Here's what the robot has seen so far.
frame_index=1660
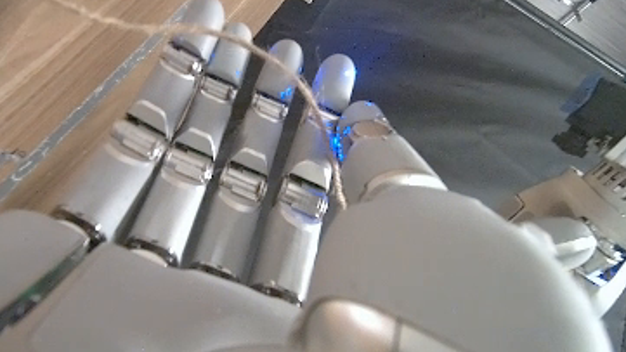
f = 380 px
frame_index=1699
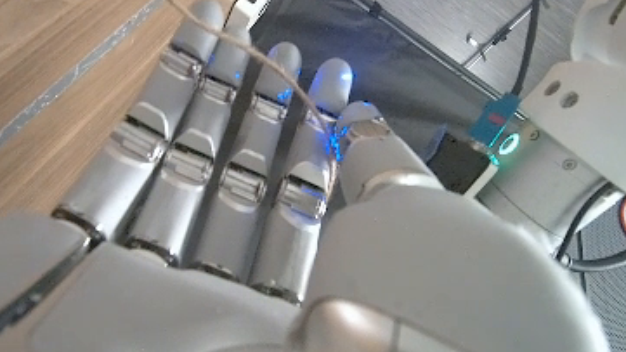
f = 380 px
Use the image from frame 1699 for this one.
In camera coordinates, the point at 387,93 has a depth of 98.0 cm.
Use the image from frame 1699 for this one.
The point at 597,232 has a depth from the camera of 187.5 cm.
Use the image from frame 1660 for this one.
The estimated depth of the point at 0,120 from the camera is 19.2 cm.
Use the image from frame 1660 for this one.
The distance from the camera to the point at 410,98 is 82.1 cm.
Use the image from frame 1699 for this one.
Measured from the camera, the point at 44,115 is 30.9 cm away.
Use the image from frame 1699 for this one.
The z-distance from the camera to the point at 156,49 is 50.3 cm.
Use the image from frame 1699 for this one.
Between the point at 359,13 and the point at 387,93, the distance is 22.7 cm.
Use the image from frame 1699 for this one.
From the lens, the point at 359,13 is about 105.2 cm away.
